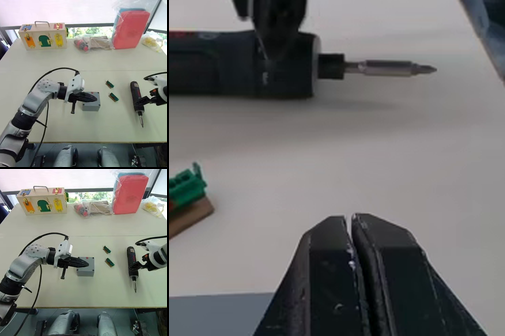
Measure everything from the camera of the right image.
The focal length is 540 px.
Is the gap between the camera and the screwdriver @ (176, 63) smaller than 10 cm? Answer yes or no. No.
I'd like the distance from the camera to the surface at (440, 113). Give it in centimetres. About 31.7 cm.
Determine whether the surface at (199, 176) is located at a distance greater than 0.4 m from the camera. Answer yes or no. No.
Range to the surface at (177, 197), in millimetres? About 248 mm.
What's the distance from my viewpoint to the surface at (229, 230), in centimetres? About 25.3 cm.
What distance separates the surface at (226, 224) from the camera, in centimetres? About 25.5 cm.
